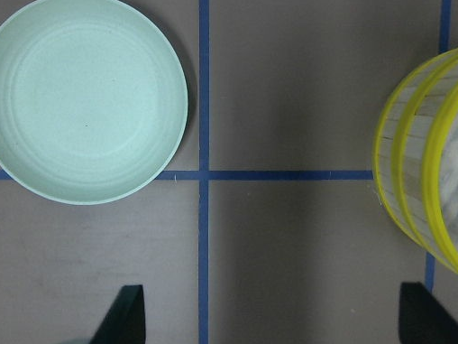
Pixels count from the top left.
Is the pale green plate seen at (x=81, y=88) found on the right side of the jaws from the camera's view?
No
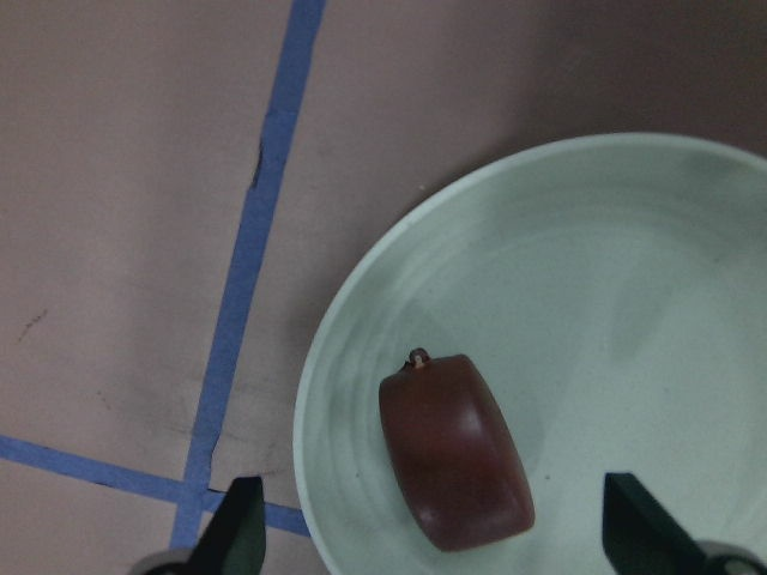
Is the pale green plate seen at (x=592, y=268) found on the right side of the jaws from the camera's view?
Yes
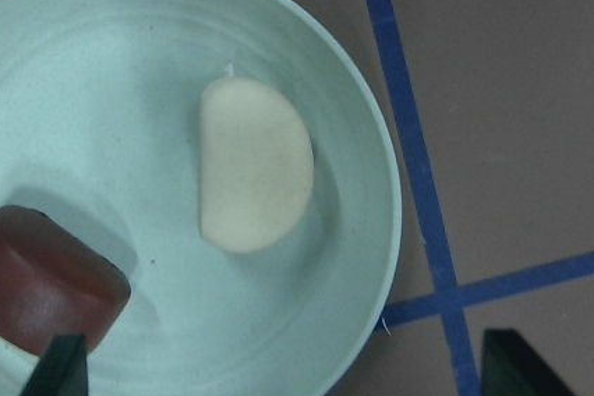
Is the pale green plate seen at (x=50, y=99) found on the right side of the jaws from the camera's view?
No
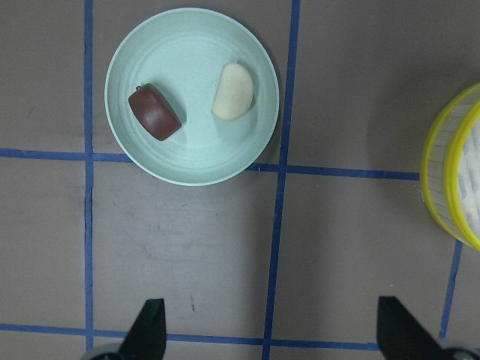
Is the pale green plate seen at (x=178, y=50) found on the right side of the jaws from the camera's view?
No
